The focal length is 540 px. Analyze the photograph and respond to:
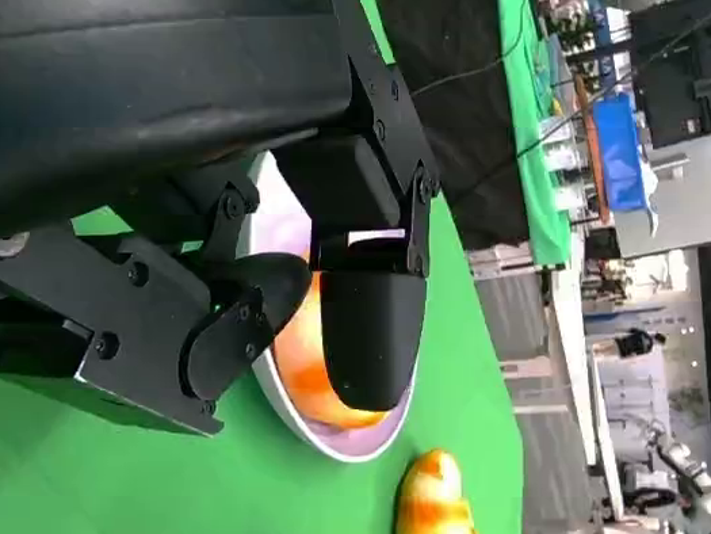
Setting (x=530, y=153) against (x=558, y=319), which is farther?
(x=558, y=319)

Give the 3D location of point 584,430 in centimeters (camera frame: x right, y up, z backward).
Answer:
(59.4, -42.6, -137.7)

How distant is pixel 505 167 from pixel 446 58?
0.237 metres

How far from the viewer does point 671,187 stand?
147.8cm

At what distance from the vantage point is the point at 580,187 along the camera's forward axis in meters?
1.064

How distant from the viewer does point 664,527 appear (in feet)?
8.322

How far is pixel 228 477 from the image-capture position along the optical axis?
0.756 ft

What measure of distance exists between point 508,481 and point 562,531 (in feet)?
7.336

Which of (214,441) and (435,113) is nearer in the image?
(214,441)

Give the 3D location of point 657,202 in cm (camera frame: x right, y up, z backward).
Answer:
(83.2, 17.8, -144.8)

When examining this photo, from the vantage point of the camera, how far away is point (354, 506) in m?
0.323

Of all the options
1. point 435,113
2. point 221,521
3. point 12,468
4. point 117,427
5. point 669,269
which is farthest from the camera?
point 669,269

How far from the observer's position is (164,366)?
0.092 m

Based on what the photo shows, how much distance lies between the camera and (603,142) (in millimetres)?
1085

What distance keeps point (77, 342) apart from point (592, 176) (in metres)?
1.201

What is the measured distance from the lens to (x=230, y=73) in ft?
0.229

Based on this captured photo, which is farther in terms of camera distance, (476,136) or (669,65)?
(669,65)

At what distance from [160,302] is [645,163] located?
4.091ft

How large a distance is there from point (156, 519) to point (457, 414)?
0.387 m

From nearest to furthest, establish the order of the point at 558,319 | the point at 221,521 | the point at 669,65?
1. the point at 221,521
2. the point at 558,319
3. the point at 669,65

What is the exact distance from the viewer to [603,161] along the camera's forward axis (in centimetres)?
109.5

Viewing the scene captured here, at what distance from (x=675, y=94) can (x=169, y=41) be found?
2.580 metres

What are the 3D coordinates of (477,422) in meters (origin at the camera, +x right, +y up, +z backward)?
(0.136, -0.174, -0.598)
